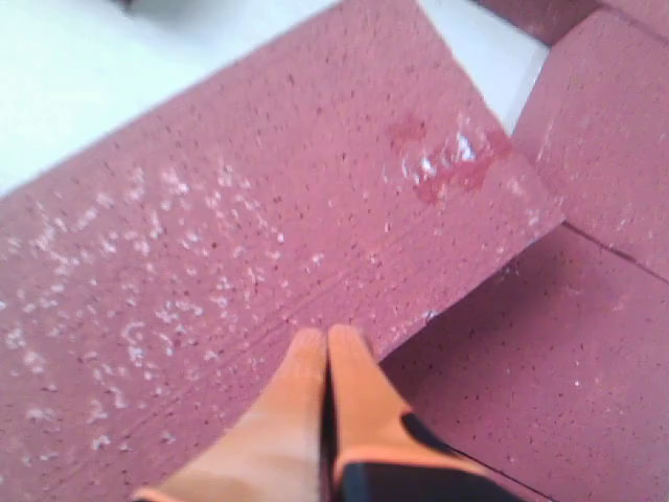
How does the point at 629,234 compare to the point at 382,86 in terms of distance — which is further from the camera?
the point at 629,234

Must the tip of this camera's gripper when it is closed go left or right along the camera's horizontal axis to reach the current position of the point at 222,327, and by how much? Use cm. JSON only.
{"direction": "left", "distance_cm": 3.8}

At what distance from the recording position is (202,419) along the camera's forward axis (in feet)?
0.583

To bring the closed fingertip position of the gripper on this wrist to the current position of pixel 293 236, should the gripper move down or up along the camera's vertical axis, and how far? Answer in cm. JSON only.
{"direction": "up", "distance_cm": 2.9}

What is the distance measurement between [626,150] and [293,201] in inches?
7.43

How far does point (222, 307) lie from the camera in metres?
0.181

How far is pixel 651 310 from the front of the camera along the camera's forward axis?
26.1 centimetres

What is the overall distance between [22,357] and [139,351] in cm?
3.7

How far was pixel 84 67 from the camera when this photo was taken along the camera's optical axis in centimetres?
28.5

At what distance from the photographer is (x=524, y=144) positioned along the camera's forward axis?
0.267 m

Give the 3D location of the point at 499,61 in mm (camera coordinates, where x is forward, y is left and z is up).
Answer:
(318, -101, 102)

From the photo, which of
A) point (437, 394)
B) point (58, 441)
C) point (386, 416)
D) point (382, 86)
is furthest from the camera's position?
point (437, 394)

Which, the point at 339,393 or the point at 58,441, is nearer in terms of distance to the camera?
the point at 339,393

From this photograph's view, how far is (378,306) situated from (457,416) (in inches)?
3.54

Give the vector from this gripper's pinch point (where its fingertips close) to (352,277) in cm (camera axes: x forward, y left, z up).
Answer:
(6.8, -0.8, 1.4)

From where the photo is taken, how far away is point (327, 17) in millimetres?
205

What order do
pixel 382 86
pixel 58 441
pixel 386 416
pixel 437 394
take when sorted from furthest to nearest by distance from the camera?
pixel 437 394
pixel 382 86
pixel 58 441
pixel 386 416

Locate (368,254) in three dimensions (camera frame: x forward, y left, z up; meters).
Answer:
(0.190, -0.013, -0.010)

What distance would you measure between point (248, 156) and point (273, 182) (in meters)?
0.013

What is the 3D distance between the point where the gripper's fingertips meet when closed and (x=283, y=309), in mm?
66

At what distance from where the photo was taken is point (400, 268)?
0.191 meters

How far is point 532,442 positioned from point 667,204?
141 millimetres

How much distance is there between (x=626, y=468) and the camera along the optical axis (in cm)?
24.9

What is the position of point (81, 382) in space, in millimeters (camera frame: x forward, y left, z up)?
(173, 84, -51)

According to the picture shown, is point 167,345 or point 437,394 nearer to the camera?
point 167,345

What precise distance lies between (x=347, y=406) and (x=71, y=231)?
136mm

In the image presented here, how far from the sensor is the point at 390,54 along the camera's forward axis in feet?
0.669
